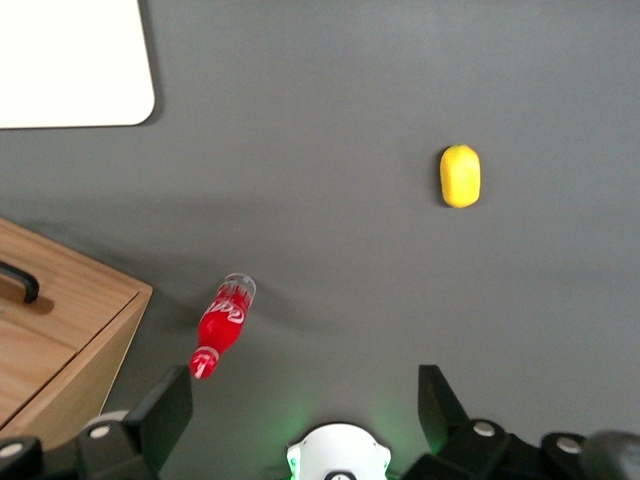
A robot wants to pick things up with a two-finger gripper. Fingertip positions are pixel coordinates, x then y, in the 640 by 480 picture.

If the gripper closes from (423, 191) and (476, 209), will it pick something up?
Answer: Yes

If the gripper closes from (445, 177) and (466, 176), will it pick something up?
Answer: No

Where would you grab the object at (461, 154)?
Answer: [[431, 176], [481, 174]]

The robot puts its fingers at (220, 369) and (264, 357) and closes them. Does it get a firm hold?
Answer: No

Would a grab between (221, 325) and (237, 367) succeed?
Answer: No

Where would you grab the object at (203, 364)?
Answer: [[188, 357], [233, 346]]

